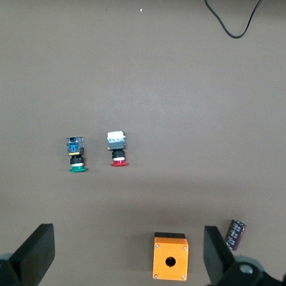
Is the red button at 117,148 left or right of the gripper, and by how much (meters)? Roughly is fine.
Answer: 0.05 meters left
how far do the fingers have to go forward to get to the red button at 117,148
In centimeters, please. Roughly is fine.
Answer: 41 centimeters
